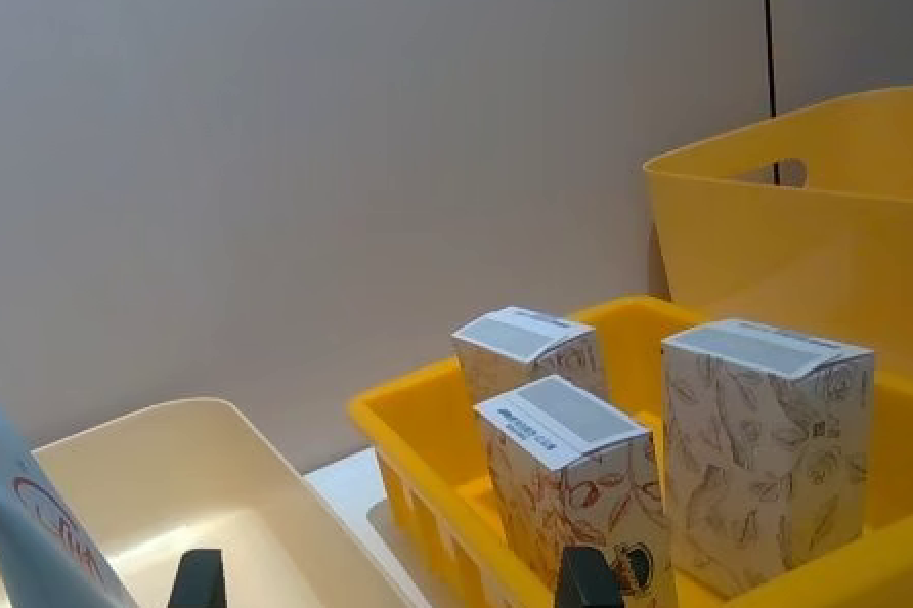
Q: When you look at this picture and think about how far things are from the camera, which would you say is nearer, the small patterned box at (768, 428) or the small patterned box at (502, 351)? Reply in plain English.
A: Between the small patterned box at (768, 428) and the small patterned box at (502, 351), the one closer to the camera is the small patterned box at (768, 428).
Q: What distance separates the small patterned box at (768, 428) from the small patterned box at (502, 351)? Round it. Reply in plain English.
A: The small patterned box at (502, 351) lies at a distance from the small patterned box at (768, 428) of about 4 inches.
